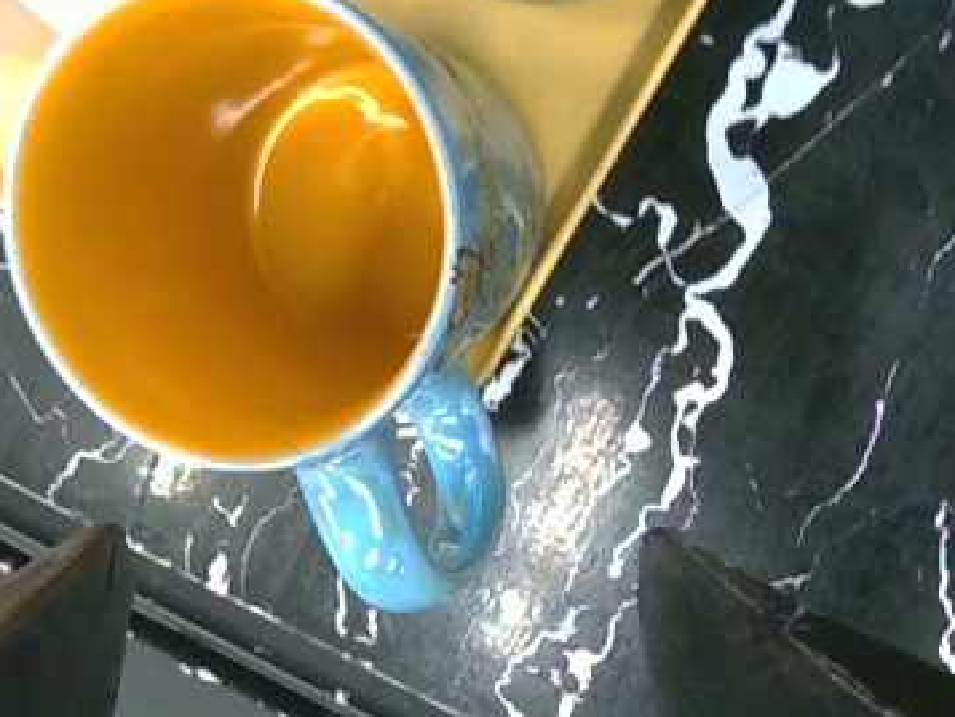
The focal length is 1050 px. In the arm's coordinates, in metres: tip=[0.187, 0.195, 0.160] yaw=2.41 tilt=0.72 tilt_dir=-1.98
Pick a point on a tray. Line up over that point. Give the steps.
Tray: at (581, 65)
Spot straight below the gripper: (485, 433)
Gap right in the image ≈ 0.011 m
Gap up in the image ≈ 0.082 m
Image right, in the arm's axes = (cos(yaw), sin(yaw)) = (cos(2.41), sin(2.41)) = (-0.744, 0.668)
Image up, in the arm's axes = (-sin(yaw), cos(yaw)) = (-0.668, -0.744)
Move = gap right × image right + gap up × image up = 0.011 × (-0.744, 0.668) + 0.082 × (-0.668, -0.744) = (-0.063, -0.054) m
Target = tip + move = (0.187, 0.195) + (-0.063, -0.054) = (0.124, 0.141) m
Length of the move = √((-0.063)² + (-0.054)²) = 0.083 m
Lined up before the move (within 0.02 m)? 0.083 ≥ 0.02, so no
